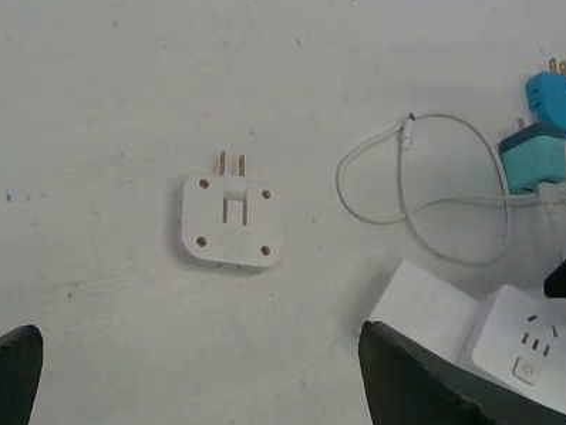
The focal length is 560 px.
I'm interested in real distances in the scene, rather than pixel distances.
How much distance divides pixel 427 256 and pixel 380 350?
0.284 m

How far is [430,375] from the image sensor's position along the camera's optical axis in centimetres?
10.4

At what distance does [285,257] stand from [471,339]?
11.9 centimetres

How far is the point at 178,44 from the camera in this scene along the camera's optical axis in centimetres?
36.7

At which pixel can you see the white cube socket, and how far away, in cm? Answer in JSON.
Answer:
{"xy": [529, 346], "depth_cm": 31.7}

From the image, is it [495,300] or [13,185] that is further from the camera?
[495,300]

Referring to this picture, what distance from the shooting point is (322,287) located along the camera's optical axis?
1.169 ft

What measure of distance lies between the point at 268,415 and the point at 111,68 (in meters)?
0.230

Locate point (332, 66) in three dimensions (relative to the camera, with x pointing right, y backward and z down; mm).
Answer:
(35, -420, -108)

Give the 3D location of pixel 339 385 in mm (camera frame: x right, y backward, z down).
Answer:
(34, -339, 106)

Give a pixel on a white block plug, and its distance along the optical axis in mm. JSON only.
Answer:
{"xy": [425, 310], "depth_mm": 339}

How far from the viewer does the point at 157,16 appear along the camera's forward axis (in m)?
0.368

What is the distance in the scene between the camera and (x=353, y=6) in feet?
1.476

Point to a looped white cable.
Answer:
[407, 137]

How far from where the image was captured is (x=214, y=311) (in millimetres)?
319

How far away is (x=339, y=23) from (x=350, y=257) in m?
0.186

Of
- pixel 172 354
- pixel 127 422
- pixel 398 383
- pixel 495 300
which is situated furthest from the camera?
pixel 495 300

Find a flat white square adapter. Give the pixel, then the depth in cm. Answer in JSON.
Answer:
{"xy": [231, 221], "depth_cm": 32.6}

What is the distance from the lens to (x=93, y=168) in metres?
0.315

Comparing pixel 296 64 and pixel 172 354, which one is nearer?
pixel 172 354

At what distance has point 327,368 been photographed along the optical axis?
0.340 metres
